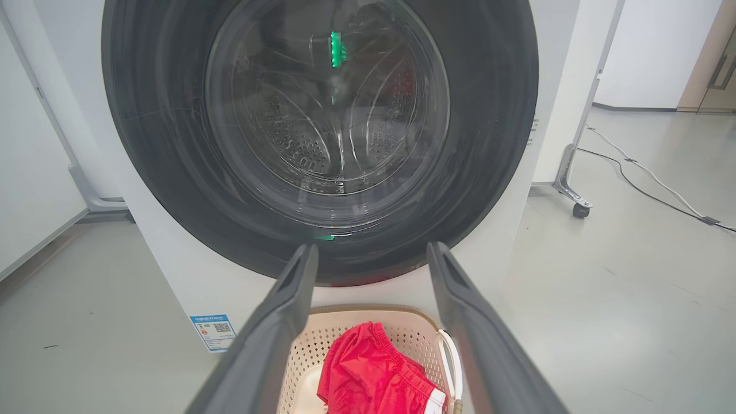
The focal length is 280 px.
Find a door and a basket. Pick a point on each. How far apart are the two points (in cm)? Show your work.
Door: pixel (489, 143), depth ≈ 33.0 cm
Basket: pixel (313, 344), depth ≈ 49.8 cm
Gap across the image ≈ 39.2 cm
Depth gap = 49.8 − 33.0 = 16.8 cm
Distance = √(gap across the image² + depth gap²) = √(39.2² + 16.8²) = 42.6 cm
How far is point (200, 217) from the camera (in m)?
0.357
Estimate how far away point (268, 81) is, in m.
0.348
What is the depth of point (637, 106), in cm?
250.0
